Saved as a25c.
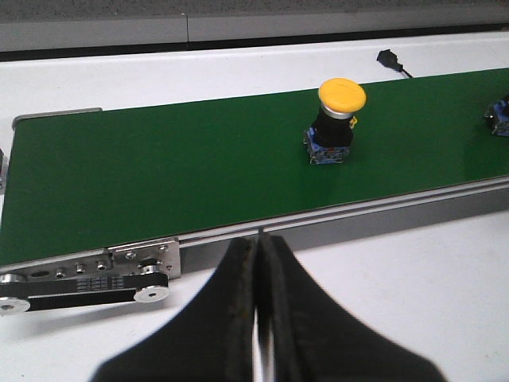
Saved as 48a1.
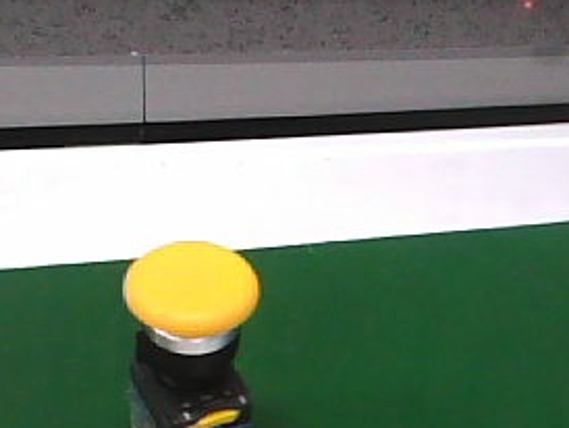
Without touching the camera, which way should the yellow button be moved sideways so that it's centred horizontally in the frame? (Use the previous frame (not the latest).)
left
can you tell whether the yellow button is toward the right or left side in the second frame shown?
left
